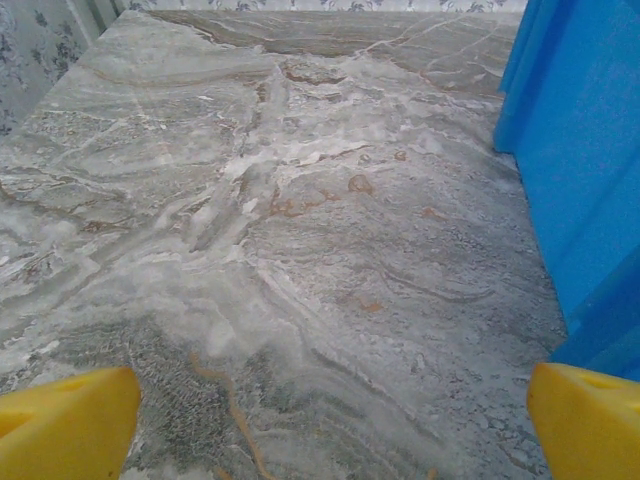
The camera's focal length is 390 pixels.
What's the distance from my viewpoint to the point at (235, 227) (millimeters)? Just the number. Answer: 203
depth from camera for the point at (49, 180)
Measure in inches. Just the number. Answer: 9.1
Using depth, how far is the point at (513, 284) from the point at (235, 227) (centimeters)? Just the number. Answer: 13.6
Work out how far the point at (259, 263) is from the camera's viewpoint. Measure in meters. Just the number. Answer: 0.188
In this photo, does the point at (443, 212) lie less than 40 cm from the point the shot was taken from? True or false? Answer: true
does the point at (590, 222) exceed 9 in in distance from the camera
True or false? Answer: false
